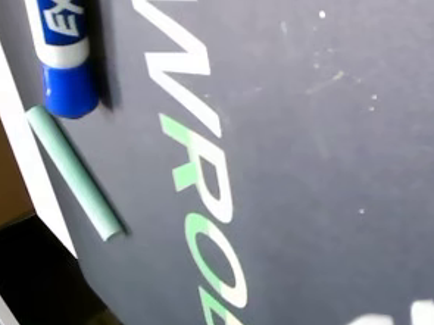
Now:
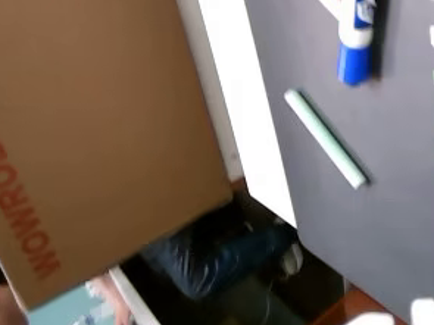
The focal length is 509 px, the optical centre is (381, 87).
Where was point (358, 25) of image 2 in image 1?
[52, 39]
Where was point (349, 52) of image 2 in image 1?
[53, 73]
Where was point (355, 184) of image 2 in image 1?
[104, 235]
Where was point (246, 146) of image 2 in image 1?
[21, 161]
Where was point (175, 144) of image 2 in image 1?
out of view
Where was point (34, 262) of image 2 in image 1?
out of view
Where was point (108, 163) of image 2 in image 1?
out of view
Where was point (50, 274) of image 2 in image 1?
out of view
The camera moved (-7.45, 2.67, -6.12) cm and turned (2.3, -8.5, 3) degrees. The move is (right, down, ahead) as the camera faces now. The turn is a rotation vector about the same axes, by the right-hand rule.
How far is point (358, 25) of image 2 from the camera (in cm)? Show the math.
Match in image 1: (52, 39)
Lens distortion: small
Without the rotation = (52, 39) rotated by (-2.3, 8.5, -3) degrees = (150, 77)
Parallax in x = 150 − 358 = -208 px
Pixels from centre = 150 − 381 = -231 px
Depth = (focal length × move right − pixels from centre × move ahead) ÷ parallax = (509 × (-7.45) − (-231) × (-6.12)) ÷ (-208) = (-3792.05 − 1413.72) ÷ (-208) = -5205.77 ÷ (-208) = 25.0 cm
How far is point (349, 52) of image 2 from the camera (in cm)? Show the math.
Match in image 1: (53, 73)
Lens distortion: small
Without the rotation = (53, 73) rotated by (-2.3, 8.5, -3) degrees = (151, 108)
Parallax in x = 151 − 349 = -198 px
Pixels from centre = 151 − 381 = -230 px
Depth = (focal length × move right − pixels from centre × move ahead) ÷ parallax = (509 × (-7.45) − (-230) × (-6.12)) ÷ (-198) = (-3792.05 − 1407.6) ÷ (-198) = -5199.65 ÷ (-198) = 26.3 cm
